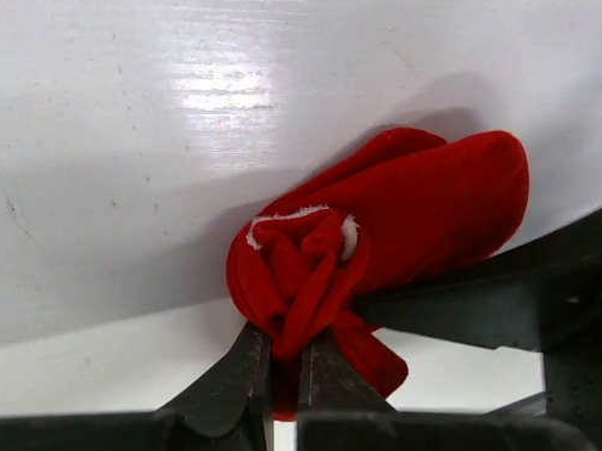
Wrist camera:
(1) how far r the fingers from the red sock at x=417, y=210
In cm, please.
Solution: Around 5.3 centimetres to the red sock at x=417, y=210.
